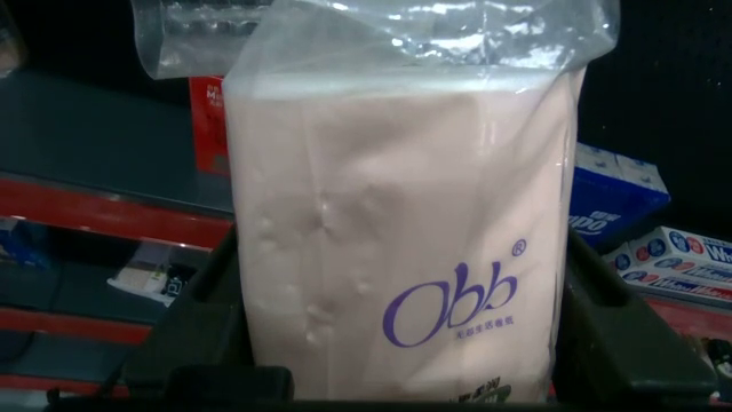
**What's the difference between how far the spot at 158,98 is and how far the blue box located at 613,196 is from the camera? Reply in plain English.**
The distance from the camera to the spot at 158,98 exceeds that to the blue box located at 613,196 by 7.4 centimetres.

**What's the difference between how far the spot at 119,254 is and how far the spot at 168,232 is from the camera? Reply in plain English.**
The distance from the camera to the spot at 119,254 exceeds that to the spot at 168,232 by 34.2 centimetres.

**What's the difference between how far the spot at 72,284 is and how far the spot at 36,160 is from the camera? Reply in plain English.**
The distance from the camera to the spot at 72,284 exceeds that to the spot at 36,160 by 33.1 centimetres.

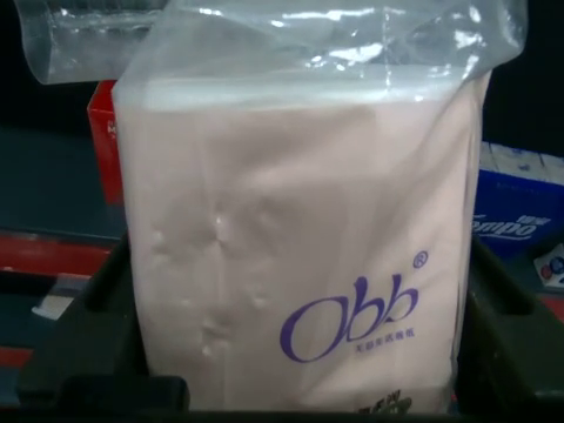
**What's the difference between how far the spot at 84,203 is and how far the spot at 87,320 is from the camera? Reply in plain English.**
The distance from the camera to the spot at 84,203 exceeds that to the spot at 87,320 by 32.0 centimetres.

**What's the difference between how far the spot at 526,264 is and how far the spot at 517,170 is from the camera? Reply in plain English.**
The distance from the camera to the spot at 526,264 exceeds that to the spot at 517,170 by 13.6 centimetres.

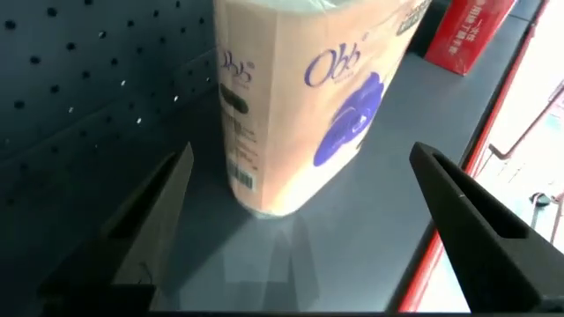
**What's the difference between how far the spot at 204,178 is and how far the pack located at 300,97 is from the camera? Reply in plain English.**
The distance from the camera to the spot at 204,178 exceeds that to the pack located at 300,97 by 13.5 centimetres.

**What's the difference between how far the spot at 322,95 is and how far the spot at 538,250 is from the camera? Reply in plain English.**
The distance from the camera to the spot at 322,95 exceeds that to the spot at 538,250 by 8.7 centimetres.

